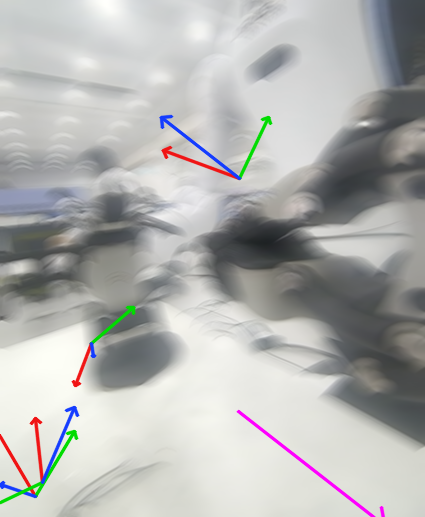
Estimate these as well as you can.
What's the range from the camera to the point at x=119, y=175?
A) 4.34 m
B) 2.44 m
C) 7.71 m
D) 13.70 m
B
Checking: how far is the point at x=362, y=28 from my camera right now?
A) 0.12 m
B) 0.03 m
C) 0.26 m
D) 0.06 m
C
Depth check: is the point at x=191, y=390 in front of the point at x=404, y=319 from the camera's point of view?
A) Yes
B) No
B
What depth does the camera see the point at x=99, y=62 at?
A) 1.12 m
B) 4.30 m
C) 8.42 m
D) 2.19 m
B
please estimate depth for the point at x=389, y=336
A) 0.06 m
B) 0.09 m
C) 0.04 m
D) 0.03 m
A
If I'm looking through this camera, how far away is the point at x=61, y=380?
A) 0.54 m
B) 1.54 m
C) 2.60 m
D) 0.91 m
A
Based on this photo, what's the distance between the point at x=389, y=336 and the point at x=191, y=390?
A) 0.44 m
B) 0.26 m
A
